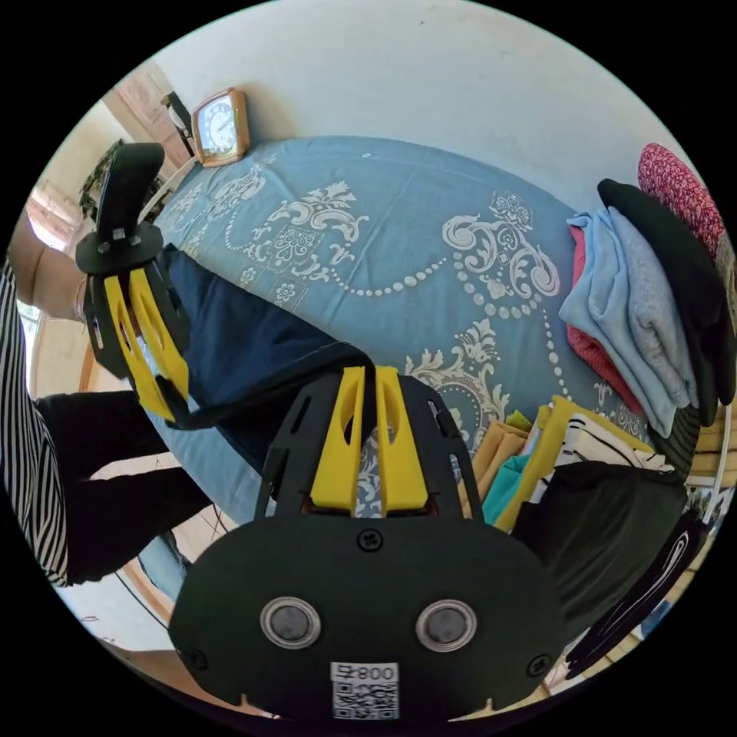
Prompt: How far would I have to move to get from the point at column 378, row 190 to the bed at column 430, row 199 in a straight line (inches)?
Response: Close to 3.5 inches.

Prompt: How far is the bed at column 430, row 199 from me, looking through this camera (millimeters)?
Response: The bed at column 430, row 199 sits about 269 millimeters away.

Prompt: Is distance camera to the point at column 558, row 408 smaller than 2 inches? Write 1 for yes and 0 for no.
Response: 0

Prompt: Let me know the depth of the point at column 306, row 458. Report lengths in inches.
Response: Approximately 2.8 inches.

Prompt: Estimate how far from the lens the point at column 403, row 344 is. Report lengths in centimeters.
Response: That's 23.6 centimeters.

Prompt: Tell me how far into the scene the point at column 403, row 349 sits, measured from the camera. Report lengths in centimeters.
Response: Approximately 23.5 centimeters.

